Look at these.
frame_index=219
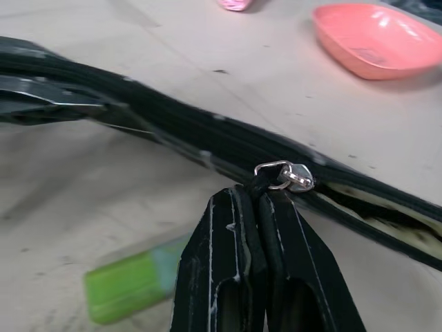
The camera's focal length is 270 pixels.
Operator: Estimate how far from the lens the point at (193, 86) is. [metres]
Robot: 0.258 metres
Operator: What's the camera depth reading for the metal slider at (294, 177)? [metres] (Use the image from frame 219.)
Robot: 0.092 metres
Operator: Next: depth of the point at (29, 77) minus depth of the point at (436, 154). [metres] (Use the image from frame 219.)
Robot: -0.121 metres
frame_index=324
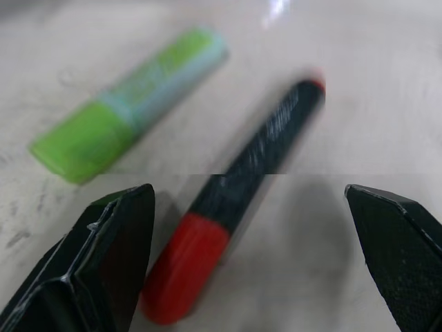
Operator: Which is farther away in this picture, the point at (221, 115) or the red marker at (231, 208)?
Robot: The point at (221, 115)
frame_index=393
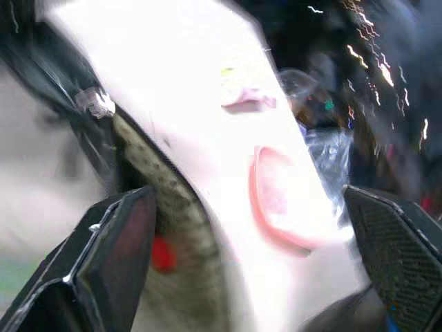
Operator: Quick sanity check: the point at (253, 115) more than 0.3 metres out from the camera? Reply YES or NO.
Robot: YES
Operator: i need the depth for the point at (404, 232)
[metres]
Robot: 0.068 metres
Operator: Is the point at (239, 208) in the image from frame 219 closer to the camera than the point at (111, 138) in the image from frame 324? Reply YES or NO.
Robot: YES
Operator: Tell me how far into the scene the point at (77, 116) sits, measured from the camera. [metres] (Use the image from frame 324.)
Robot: 0.111 metres
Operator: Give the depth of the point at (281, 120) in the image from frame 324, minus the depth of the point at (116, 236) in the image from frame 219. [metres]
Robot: -0.046 metres
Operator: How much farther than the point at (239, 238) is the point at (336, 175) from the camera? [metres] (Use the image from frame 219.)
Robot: 0.029 metres
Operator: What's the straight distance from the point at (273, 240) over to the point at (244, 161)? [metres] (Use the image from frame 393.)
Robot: 0.127 metres
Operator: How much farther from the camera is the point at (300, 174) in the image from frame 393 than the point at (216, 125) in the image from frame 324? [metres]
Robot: 0.312 metres
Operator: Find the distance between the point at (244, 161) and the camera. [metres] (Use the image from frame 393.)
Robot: 0.425 metres
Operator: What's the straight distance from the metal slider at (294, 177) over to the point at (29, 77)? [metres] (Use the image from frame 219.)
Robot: 0.114 metres
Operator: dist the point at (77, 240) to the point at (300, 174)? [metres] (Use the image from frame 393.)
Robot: 0.411 metres
